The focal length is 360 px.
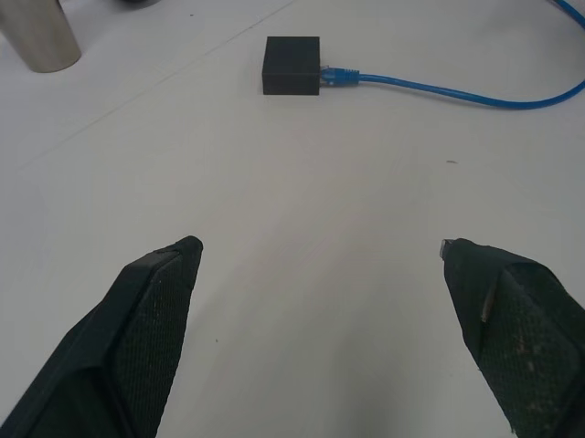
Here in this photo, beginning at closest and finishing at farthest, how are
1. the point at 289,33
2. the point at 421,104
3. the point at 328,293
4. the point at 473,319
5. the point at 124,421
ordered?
the point at 124,421 < the point at 473,319 < the point at 328,293 < the point at 421,104 < the point at 289,33

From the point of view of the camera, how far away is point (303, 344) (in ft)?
0.52

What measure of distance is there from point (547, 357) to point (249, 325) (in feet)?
0.40

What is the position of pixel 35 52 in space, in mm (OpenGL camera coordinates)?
(-218, 143, -301)

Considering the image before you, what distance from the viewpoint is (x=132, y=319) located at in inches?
2.48

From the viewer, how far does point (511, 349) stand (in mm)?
70

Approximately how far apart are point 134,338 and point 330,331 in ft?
0.37

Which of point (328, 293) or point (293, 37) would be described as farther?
point (293, 37)

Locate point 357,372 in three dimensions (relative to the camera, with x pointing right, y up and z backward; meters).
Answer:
(0.026, -0.062, -0.145)

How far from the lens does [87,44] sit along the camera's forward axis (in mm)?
339

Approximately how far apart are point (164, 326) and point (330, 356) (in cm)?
9.7

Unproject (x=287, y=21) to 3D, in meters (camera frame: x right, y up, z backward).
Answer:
(-0.005, 0.193, -0.346)

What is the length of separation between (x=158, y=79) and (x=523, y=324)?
31.4cm

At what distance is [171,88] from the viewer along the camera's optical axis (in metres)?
0.29

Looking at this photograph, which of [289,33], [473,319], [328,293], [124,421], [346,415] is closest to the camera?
[124,421]

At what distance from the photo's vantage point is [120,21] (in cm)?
36.1

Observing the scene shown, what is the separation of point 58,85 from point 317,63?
0.22m

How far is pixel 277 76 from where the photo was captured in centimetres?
26.9

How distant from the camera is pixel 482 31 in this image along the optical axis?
32.6 centimetres

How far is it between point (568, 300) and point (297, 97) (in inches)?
9.68

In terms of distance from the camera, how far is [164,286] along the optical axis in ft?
0.25

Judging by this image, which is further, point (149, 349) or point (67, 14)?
point (67, 14)
